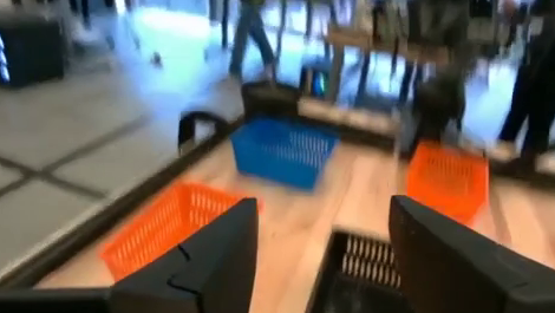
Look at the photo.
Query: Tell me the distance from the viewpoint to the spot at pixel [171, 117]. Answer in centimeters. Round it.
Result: Approx. 291 centimeters
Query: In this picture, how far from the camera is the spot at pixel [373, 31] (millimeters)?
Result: Approx. 550 millimeters
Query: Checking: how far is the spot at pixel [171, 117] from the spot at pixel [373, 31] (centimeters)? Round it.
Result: Approx. 254 centimeters
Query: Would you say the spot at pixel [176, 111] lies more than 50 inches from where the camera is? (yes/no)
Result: Yes
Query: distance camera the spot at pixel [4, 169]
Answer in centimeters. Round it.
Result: Approx. 204 centimeters
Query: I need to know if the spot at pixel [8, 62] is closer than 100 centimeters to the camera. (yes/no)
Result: No
